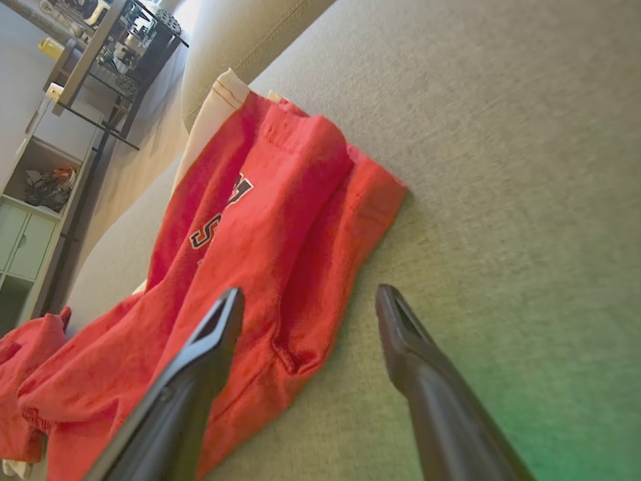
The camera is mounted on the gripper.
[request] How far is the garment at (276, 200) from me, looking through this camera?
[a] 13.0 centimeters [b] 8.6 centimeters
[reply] [a]
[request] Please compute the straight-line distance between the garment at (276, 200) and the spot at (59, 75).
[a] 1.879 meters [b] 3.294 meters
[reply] [b]
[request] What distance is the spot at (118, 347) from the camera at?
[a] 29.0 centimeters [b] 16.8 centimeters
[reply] [b]
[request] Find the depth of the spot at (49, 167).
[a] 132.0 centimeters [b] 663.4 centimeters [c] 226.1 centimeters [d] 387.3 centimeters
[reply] [c]
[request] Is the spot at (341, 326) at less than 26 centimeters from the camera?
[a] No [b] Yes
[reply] [b]
